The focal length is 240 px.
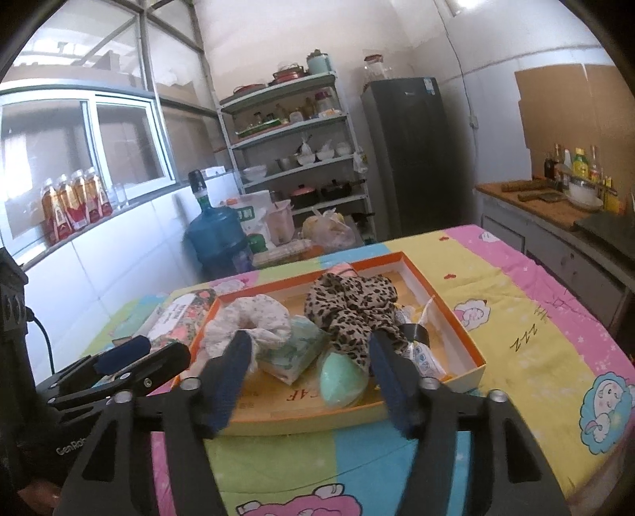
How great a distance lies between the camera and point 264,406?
207 millimetres

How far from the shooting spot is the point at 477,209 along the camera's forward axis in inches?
63.98

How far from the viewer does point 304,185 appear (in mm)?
2057

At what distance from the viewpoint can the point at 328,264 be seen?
44.8cm

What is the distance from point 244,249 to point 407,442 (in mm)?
1056

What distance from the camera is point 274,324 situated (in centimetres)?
22.7

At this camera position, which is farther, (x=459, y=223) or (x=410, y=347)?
(x=459, y=223)

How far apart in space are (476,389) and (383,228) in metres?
2.20

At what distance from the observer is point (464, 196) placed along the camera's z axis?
1.76m

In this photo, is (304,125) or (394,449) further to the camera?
(304,125)

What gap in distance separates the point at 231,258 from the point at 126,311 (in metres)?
0.58

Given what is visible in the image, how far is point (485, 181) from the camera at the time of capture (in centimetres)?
142.7

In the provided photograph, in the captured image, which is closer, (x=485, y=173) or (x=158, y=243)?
(x=158, y=243)

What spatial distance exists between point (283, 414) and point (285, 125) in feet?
6.45

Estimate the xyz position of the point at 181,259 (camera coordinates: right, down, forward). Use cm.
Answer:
(-57.6, -5.4, 97.5)

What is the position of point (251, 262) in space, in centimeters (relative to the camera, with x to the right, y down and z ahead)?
(-27.9, -4.2, 110.5)

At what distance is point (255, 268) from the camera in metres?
1.09
